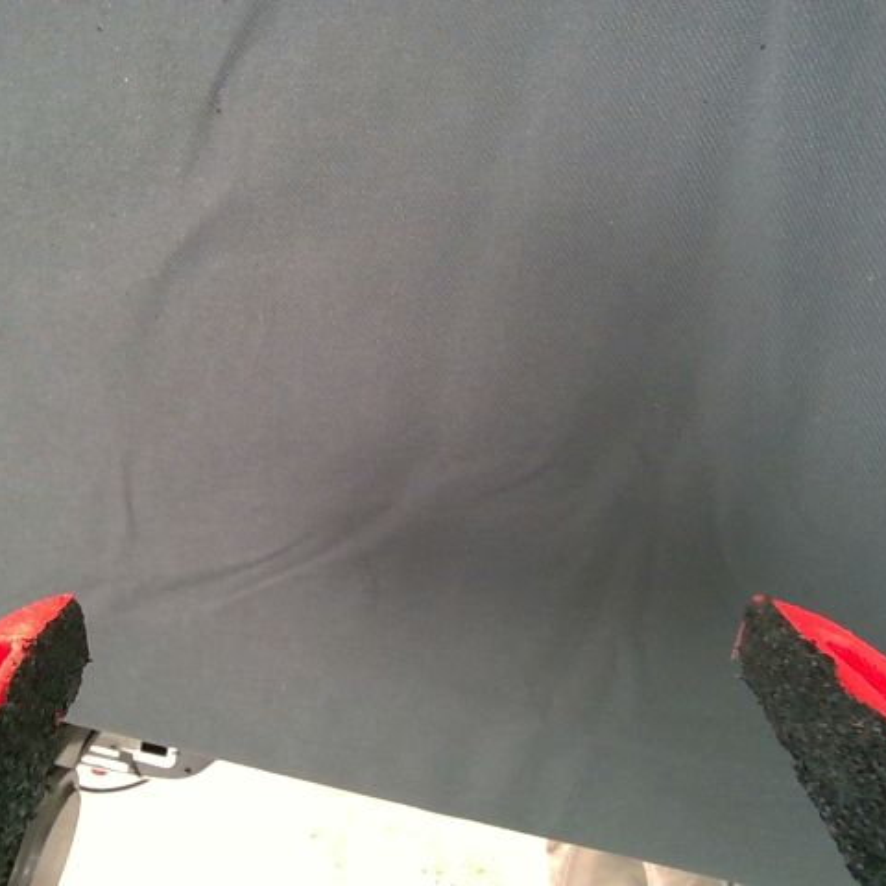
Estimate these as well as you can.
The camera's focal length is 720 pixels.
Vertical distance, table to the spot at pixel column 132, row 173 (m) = 0.000
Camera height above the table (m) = 0.190
